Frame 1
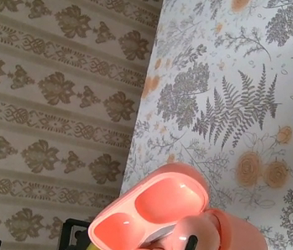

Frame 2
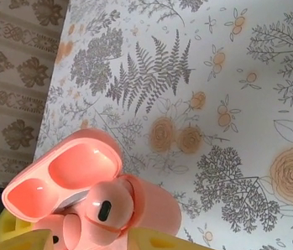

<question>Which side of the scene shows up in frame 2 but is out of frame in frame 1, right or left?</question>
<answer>right</answer>
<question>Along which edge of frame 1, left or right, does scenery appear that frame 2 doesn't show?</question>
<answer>left</answer>
